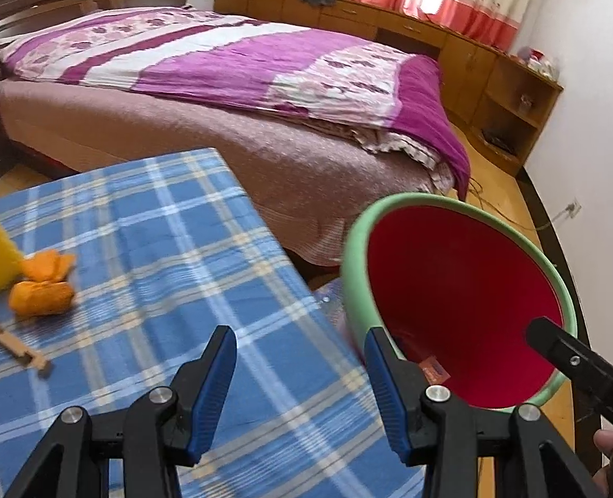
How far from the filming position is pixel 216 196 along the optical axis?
315mm

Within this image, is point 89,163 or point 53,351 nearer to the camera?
point 53,351

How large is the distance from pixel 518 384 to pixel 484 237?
0.569 feet

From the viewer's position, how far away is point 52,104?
0.75 m

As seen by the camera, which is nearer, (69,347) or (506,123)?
(69,347)

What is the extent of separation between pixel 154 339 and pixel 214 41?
54.45 inches

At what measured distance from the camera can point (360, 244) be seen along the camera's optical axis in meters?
0.25

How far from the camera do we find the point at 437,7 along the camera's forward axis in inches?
86.66

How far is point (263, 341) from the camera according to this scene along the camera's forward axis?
213 millimetres

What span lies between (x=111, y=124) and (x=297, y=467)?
0.91 meters

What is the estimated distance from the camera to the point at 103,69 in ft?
2.60

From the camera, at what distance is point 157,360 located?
0.19 metres

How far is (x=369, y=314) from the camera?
214mm

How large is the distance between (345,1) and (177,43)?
1.95m

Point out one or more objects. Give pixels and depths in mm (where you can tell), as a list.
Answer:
- wooden clip (18, 347)
- table (184, 231): 273 mm
- orange scraps (41, 295): 168 mm

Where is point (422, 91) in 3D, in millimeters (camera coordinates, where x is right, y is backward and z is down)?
(374, -888, -506)

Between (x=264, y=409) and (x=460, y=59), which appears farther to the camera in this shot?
(x=460, y=59)

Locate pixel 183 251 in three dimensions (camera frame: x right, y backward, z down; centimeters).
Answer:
(-10.4, -25.6, 0.2)
